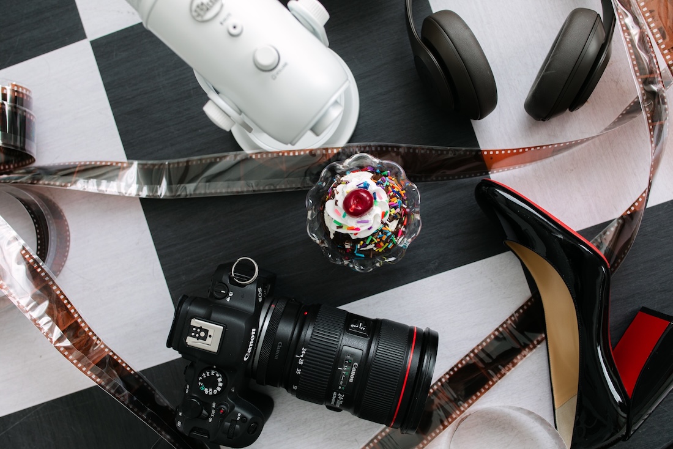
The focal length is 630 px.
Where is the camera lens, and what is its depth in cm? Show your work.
Position in the image: (347, 361)
Opposite edges: (260, 335), (429, 386)
Apparent span = sqrt((429 - 260)**2 + (386 - 335)**2) = 177 px
Actual span ~ 14.1 cm
Distance from the camera = focal length * actual span / apparent span = 630 * 14.1 / 177 = 50.2 cm
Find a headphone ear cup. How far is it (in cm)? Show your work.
Position in the image: (566, 65)
Opposite edges: (537, 118), (593, 11)
Apparent span = sqrt((593 - 537)**2 + (118 - 11)**2) = 121 px
Actual span ~ 10.1 cm
Distance from the camera = focal length * actual span / apparent span = 630 * 10.1 / 121 = 52.6 cm
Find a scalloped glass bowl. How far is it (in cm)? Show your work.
Position in the image: (320, 204)
Opposite edges: (309, 190), (414, 238)
Apparent span = sqrt((414 - 309)**2 + (238 - 190)**2) = 115 px
Actual span ~ 9.7 cm
Distance from the camera = focal length * actual span / apparent span = 630 * 9.7 / 115 = 53.1 cm
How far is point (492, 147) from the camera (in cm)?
58.1
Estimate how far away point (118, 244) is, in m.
0.587
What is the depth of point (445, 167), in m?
0.575
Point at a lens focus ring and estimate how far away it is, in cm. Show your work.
Position in the image: (385, 372)
Opposite edges: (374, 421), (396, 322)
Apparent span = sqrt((396 - 374)**2 + (421 - 322)**2) = 101 px
Actual span ~ 8.0 cm
Distance from the camera = focal length * actual span / apparent span = 630 * 8.0 / 101 = 49.9 cm
